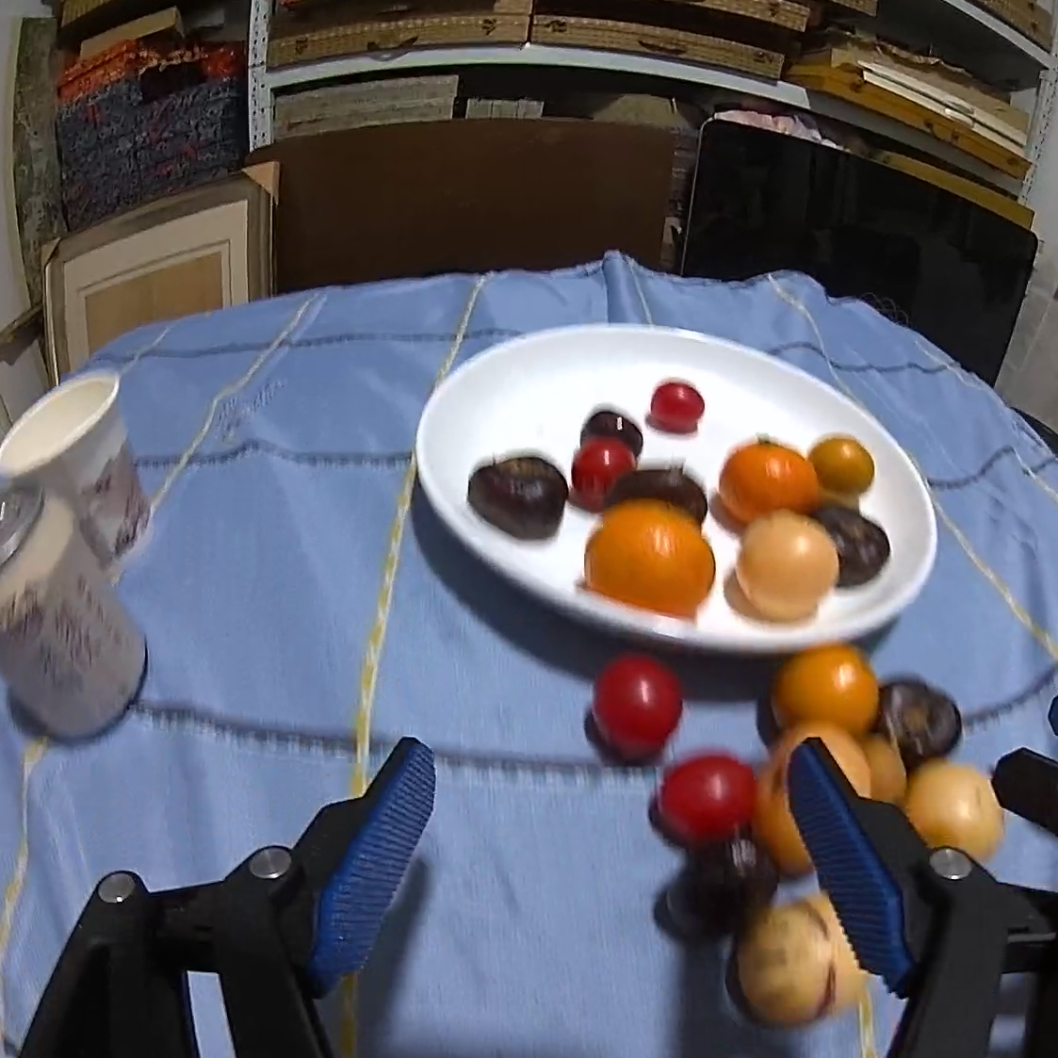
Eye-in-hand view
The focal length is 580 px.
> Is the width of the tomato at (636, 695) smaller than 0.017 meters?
No
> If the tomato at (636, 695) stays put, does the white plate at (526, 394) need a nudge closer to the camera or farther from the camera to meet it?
Closer
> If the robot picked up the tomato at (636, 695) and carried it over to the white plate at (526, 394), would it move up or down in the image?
Up
